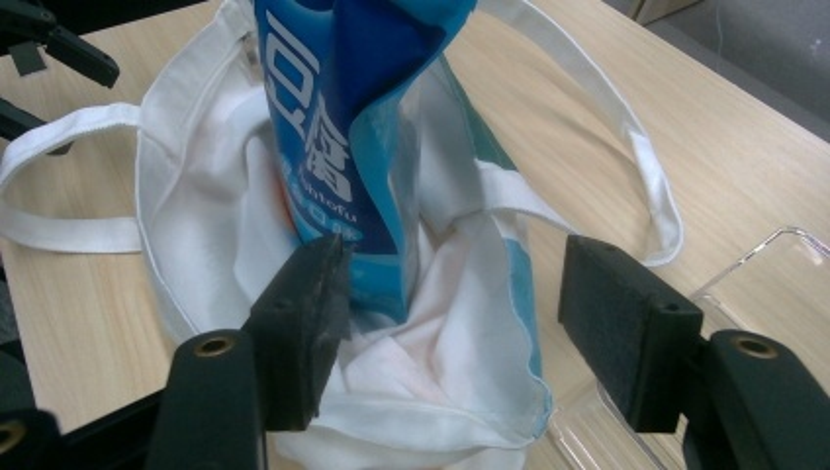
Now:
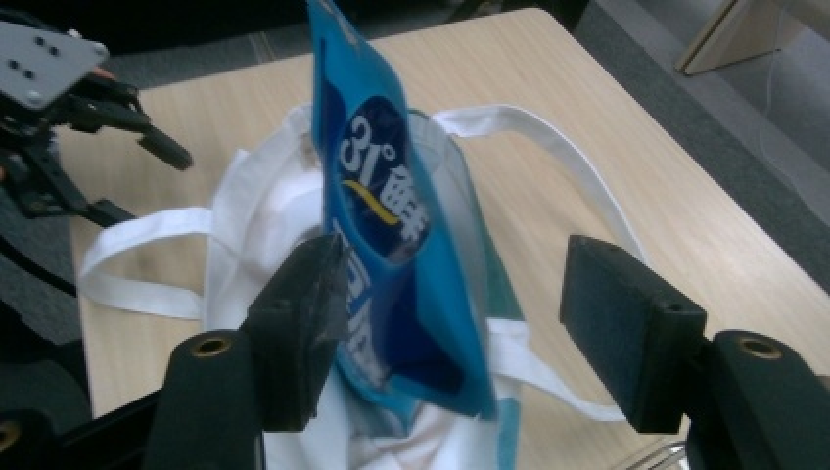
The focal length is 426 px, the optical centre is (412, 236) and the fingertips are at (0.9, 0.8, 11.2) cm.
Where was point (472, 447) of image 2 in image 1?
[482, 309]
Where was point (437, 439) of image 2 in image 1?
[440, 318]
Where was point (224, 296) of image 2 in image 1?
[165, 207]
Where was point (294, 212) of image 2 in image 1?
[240, 114]
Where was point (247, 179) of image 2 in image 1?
[181, 81]
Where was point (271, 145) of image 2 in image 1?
[204, 44]
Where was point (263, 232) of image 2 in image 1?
[210, 145]
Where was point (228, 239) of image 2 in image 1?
[164, 139]
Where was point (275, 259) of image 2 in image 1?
[225, 167]
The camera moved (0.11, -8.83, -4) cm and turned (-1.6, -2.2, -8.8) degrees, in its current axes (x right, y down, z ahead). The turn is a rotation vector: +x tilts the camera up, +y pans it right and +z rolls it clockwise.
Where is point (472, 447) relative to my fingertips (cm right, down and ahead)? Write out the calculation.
Match in image 1: (482, 309)
Lens distortion: small
Without the rotation = (482, 309) rotated by (1.6, 2.2, 8.8) degrees = (487, 308)
Shift in y = 308 - 447 = -139 px
Pixels from centre = 308 - 236 = 72 px
Depth = (focal length * move down - pixels from centre * move ahead) / shift = (426 * (-8.83) - 72 * (-4)) / (-139) = (-3761.58 - (-288)) / (-139) = -3473.58 / (-139) = 25.0 cm
Right of the camera = (x - centre x) * depth / focal length = (472 - 412) * 25.0 / 426 = 3.5 cm
Down from the camera = (y - centre y) * depth / focal length = (447 - 236) * 25.0 / 426 = 12.4 cm
From the fingertips = (right, down, depth) - fingertips = (3.5, 12.4, 25.0) - (0.9, 0.8, 11.2) = (2.6, 11.6, 13.8) cm
If I closed now, would that point be between the fingertips? no
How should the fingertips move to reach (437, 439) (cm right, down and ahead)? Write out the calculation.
Match in image 1: (440, 318)
Lens distortion: small
Without the rotation = (440, 318) rotated by (1.6, 2.2, 8.8) degrees = (444, 311)
Shift in y = 311 - 439 = -128 px
Pixels from centre = 311 - 236 = 75 px
Depth = (focal length * move down - pixels from centre * move ahead) / shift = (426 * (-8.83) - 75 * (-4)) / (-128) = (-3761.58 - (-300)) / (-128) = -3461.58 / (-128) = 27.0 cm
Right of the camera = (x - centre x) * depth / focal length = (437 - 412) * 27.0 / 426 = 1.6 cm
Down from the camera = (y - centre y) * depth / focal length = (439 - 236) * 27.0 / 426 = 12.9 cm
From the fingertips = (right, down, depth) - fingertips = (1.6, 12.9, 27.0) - (0.9, 0.8, 11.2) = (0.7, 12.1, 15.8) cm
If I closed now, would that point be between the fingertips? no
